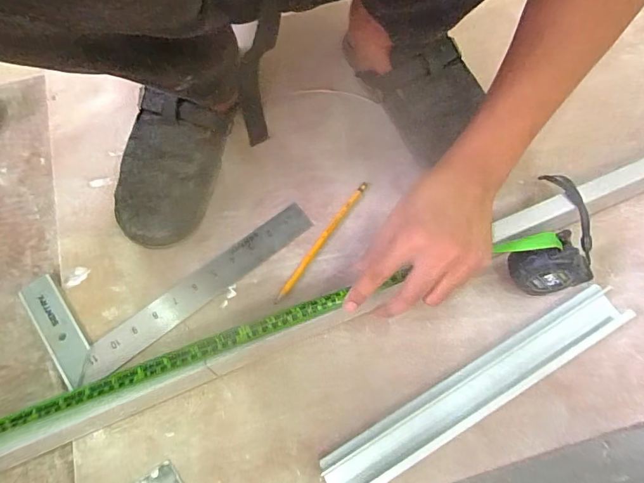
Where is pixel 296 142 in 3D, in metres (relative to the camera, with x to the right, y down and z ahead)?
(-0.032, -0.125, 0.508)

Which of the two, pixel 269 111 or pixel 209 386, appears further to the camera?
pixel 269 111

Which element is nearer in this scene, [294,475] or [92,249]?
[294,475]

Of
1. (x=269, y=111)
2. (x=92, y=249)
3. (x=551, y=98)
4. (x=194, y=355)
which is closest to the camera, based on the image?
(x=551, y=98)

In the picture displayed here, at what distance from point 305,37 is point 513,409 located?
1.663ft

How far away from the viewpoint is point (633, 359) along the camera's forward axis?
416mm

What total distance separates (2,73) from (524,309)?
82.5cm

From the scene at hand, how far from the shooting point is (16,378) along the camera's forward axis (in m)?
0.436

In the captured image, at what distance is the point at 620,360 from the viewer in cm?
41.8

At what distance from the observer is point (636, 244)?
1.503 feet

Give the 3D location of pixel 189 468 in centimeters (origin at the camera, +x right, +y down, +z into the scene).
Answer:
(-12.9, 22.1, 39.2)

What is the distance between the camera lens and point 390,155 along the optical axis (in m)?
0.493

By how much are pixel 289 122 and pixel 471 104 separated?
0.219 metres

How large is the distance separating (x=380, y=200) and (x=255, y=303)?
187mm

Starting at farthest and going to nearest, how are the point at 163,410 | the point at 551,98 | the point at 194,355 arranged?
the point at 163,410, the point at 194,355, the point at 551,98

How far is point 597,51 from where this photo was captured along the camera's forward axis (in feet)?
0.989

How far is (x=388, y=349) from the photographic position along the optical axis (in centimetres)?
42.5

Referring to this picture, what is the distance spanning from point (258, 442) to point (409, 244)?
0.812ft

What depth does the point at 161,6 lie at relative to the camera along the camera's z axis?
20.8cm

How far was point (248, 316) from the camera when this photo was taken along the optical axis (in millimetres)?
439

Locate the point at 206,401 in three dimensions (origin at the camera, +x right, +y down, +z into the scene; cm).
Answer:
(-11.7, 16.3, 41.2)

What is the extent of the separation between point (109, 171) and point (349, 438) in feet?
1.383

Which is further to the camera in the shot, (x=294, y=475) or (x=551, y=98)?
(x=294, y=475)
